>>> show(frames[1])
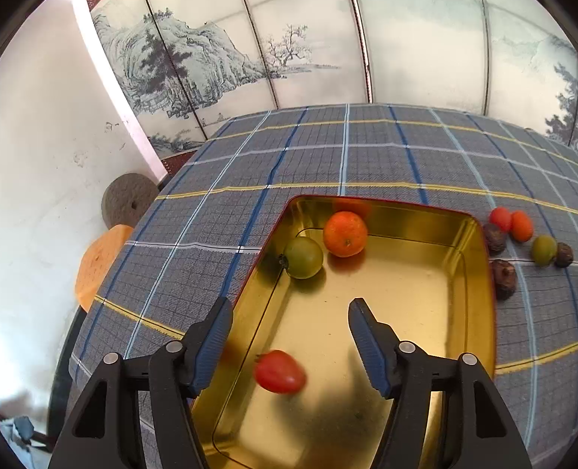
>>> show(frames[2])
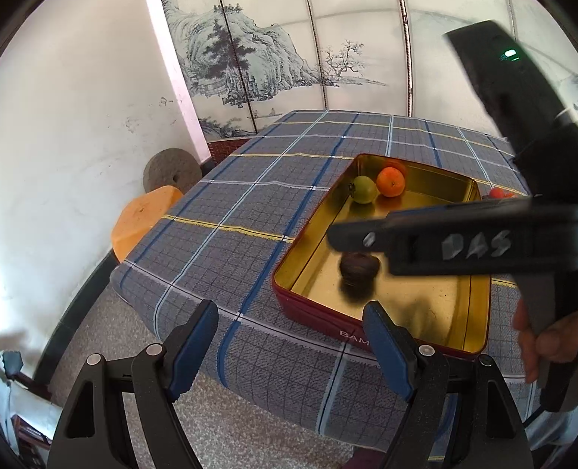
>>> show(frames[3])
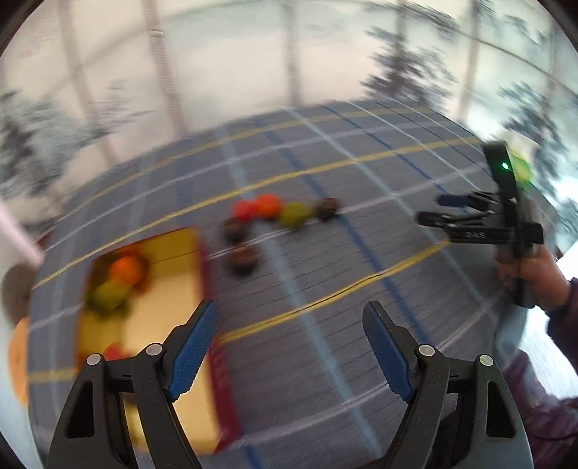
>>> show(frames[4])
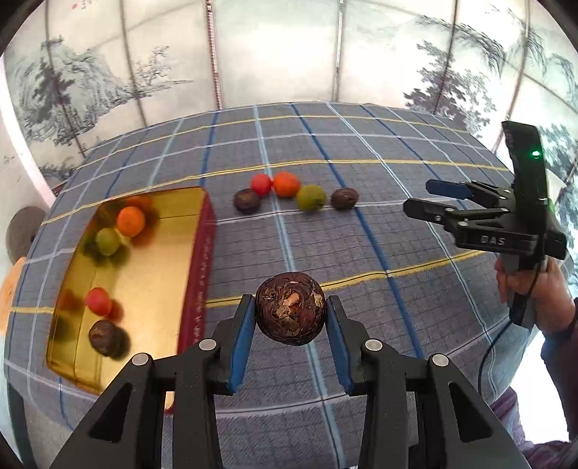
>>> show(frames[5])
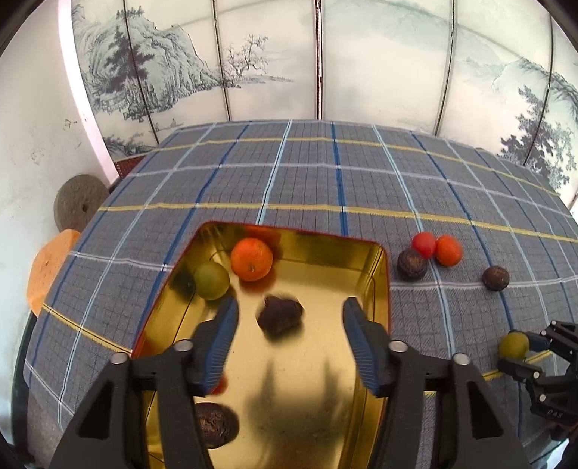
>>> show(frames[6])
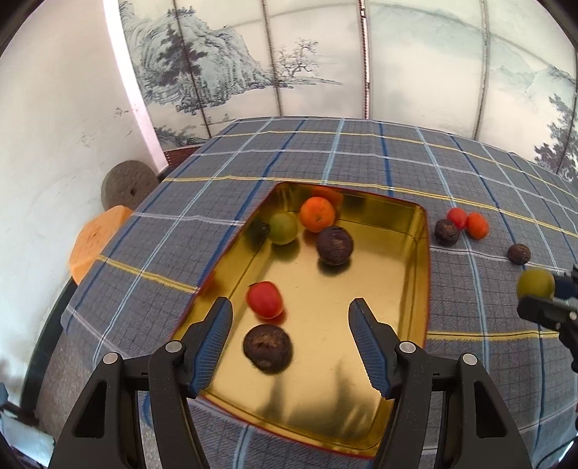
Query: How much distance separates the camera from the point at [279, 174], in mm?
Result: The depth is 378 mm.
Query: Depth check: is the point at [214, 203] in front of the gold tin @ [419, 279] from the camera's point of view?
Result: No
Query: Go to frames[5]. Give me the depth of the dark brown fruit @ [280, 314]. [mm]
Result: It's 177 mm away.
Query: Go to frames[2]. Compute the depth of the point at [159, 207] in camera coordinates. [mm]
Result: It's roughly 729 mm from the lens.
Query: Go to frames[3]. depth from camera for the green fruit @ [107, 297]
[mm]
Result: 215 mm, roughly.
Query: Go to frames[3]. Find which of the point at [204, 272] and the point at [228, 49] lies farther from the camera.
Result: The point at [228, 49] is more distant.
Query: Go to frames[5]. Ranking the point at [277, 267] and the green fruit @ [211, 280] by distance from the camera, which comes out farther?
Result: I'd go with the point at [277, 267].
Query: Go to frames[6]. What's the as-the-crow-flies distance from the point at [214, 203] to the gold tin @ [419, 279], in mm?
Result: approx 299 mm
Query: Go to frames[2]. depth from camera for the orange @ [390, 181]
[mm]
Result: I'd say 273 mm.
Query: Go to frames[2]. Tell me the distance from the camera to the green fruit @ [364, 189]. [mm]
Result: Depth: 272 mm.
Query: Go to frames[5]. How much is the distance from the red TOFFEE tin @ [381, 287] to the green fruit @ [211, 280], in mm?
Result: Best guess: 145 mm.
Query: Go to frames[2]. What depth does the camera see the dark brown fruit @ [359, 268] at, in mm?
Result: The dark brown fruit @ [359, 268] sits about 192 mm away.
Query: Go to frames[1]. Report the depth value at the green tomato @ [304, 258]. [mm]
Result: Close to 185 mm.
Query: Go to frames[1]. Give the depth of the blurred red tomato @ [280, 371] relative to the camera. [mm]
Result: Around 132 mm.
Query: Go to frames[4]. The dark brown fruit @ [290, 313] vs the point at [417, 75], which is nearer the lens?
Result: The dark brown fruit @ [290, 313], I think.
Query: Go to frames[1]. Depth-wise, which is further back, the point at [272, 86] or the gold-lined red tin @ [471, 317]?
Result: The point at [272, 86] is deeper.
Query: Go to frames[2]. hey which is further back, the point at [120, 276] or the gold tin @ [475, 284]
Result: The farther one is the point at [120, 276].
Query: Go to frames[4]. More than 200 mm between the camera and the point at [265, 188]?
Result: Yes
